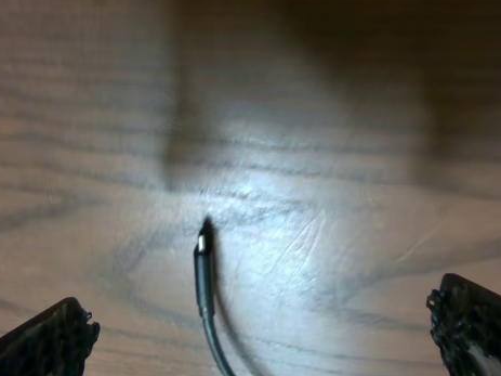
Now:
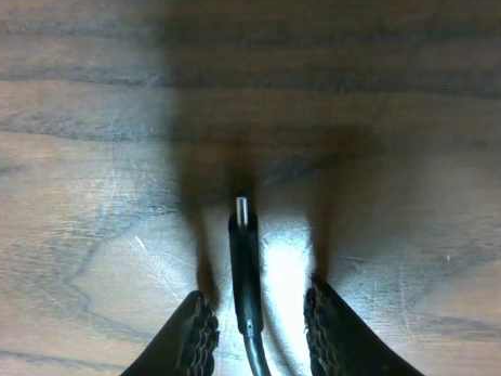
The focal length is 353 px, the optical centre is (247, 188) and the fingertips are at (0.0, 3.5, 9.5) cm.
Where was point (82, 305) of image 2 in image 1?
[128, 289]
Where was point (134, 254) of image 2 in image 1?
[168, 259]
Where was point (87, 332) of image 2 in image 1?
[128, 309]
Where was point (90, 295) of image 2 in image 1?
[135, 283]
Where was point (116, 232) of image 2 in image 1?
[158, 244]
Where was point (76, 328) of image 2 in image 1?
[121, 306]
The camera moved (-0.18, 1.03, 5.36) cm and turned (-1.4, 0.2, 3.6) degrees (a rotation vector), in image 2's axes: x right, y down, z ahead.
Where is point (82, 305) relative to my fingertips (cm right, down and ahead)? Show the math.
Match in image 1: (128, 289)
Lens distortion: small
Without the rotation = (128, 289) rotated by (1.4, -0.2, -3.6) degrees = (134, 287)
Shift in x = 134 - 82 = 52 px
Pixels from centre = 134 - 247 = -113 px
Depth = (focal length × move right - pixels from centre × move ahead) / shift = (353 × (-0.18) - (-113) × 5.36) / 52 = (-63.54 - (-605.68)) / 52 = 542.14 / 52 = 10.4 cm
Right of the camera = (x - centre x) × depth / focal length = (82 - 247) × 10.4 / 353 = -4.9 cm
Down from the camera = (y - centre y) × depth / focal length = (305 - 188) × 10.4 / 353 = 3.4 cm
From the fingertips = (right, down, depth) - fingertips = (-4.9, 3.4, 10.4) - (0.0, 3.5, 9.5) = (-4.9, -0.1, 0.9) cm
Between the fingers? maybe
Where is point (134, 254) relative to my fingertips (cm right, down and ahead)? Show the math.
Match in image 1: (168, 259)
Lens distortion: small
Without the rotation = (168, 259) rotated by (1.4, -0.2, -3.6) degrees = (171, 255)
Shift in x = 171 - 134 = 37 px
Pixels from centre = 171 - 247 = -76 px
Depth = (focal length × move right - pixels from centre × move ahead) / shift = (353 × (-0.18) - (-76) × 5.36) / 37 = (-63.54 - (-407.36)) / 37 = 343.82 / 37 = 9.3 cm
Right of the camera = (x - centre x) × depth / focal length = (134 - 247) × 9.3 / 353 = -3.0 cm
Down from the camera = (y - centre y) × depth / focal length = (254 - 188) × 9.3 / 353 = 1.7 cm
From the fingertips = (right, down, depth) - fingertips = (-3.0, 1.7, 9.3) - (0.0, 3.5, 9.5) = (-3.0, -1.8, -0.2) cm
Between the fingers? maybe
